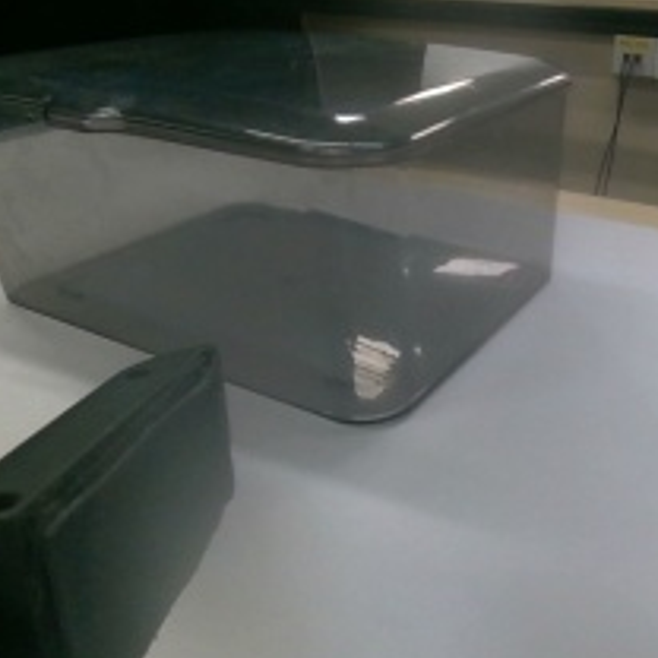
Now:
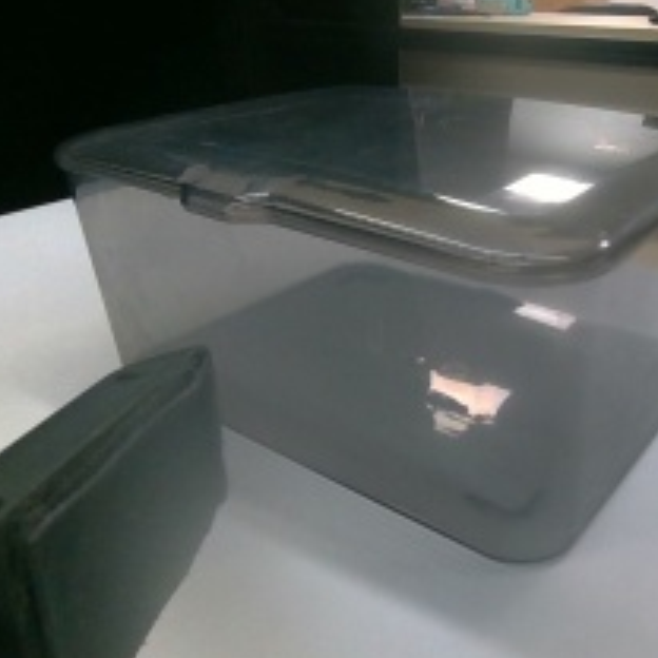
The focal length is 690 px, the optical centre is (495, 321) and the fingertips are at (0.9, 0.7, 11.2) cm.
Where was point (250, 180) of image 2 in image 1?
[106, 97]
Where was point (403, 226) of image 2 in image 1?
[238, 126]
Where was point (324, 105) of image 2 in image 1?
[191, 44]
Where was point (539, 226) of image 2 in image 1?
[358, 121]
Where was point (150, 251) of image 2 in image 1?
[23, 177]
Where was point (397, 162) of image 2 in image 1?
[242, 81]
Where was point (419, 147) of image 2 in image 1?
[265, 70]
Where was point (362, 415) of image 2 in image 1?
[223, 310]
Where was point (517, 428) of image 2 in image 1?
[351, 304]
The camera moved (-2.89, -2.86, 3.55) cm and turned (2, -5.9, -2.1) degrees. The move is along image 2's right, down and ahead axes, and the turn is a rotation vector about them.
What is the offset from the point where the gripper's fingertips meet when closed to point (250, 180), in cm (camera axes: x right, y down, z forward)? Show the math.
Same point in image 1: (106, 97)
Lens distortion: small
With the camera's turn undone = (106, 97) rotated by (-2, 5.9, 2.1) degrees = (206, 122)
Disparity in y = 122 - 180 = -58 px
Pixels from centre = 122 - 321 = -199 px
Depth = (focal length * move down - pixels from centre * move ahead) / disparity = (690 * (-2.86) - (-199) * 3.55) / (-58) = (-1973.4 - (-706.45)) / (-58) = -1266.95 / (-58) = 21.8 cm
Right of the camera = (x - centre x) * depth / focal length = (250 - 495) * 21.8 / 690 = -7.7 cm
Down from the camera = (y - centre y) * depth / focal length = (180 - 321) * 21.8 / 690 = -4.5 cm
Offset = (right, down, depth) - fingertips = (-7.7, -4.5, 21.8) - (0.9, 0.7, 11.2) = (-8.6, -5.2, 10.6) cm
Between the fingers? no
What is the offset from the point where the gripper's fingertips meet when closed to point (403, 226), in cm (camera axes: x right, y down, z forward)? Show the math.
Same point in image 1: (238, 126)
Lens distortion: small
With the camera's turn undone = (238, 126) rotated by (-2, 5.9, 2.1) degrees = (325, 150)
Disparity in x = 325 - 403 = -78 px
Pixels from centre = 325 - 495 = -170 px
Depth = (focal length * move right - pixels from centre * move ahead) / disparity = (690 * (-2.89) - (-170) * 3.55) / (-78) = (-1994.1 - (-603.5)) / (-78) = -1390.6 / (-78) = 17.8 cm
Right of the camera = (x - centre x) * depth / focal length = (403 - 495) * 17.8 / 690 = -2.4 cm
Down from the camera = (y - centre y) * depth / focal length = (226 - 321) * 17.8 / 690 = -2.5 cm
Offset = (right, down, depth) - fingertips = (-2.4, -2.5, 17.8) - (0.9, 0.7, 11.2) = (-3.3, -3.2, 6.6) cm
Between the fingers? no
